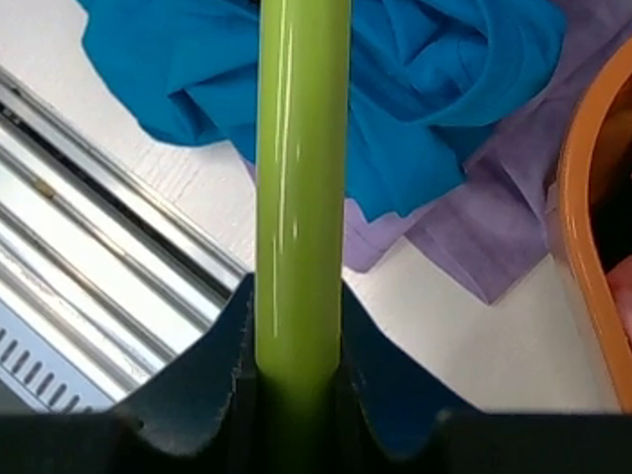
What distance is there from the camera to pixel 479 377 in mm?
412

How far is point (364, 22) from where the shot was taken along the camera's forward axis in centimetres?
31.0

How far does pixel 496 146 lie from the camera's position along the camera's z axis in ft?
1.286

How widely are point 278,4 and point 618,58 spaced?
0.616ft

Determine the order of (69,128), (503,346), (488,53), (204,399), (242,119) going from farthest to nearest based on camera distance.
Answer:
1. (69,128)
2. (503,346)
3. (242,119)
4. (488,53)
5. (204,399)

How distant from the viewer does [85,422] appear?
3.4cm

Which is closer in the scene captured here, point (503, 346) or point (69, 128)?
point (503, 346)

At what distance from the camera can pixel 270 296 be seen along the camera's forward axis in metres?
0.095

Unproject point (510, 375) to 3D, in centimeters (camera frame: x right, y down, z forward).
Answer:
(11.1, 7.9, 40.9)

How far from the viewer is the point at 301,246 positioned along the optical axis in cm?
9.2

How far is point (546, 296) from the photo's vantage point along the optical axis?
405 millimetres

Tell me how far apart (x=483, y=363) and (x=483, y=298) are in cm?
3.8

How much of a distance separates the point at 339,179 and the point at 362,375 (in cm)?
2.6

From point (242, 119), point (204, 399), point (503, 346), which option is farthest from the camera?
point (503, 346)

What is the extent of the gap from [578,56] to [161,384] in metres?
0.306

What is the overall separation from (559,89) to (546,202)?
0.060 m

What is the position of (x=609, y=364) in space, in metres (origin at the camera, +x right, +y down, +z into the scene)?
(0.099, 0.043, 0.242)

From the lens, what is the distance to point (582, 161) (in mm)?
241

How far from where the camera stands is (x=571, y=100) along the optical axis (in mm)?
369

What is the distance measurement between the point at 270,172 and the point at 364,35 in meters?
0.236

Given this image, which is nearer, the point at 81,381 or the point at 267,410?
the point at 267,410

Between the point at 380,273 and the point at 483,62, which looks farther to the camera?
the point at 380,273

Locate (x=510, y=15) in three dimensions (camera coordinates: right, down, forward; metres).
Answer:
(0.075, -0.086, 0.269)
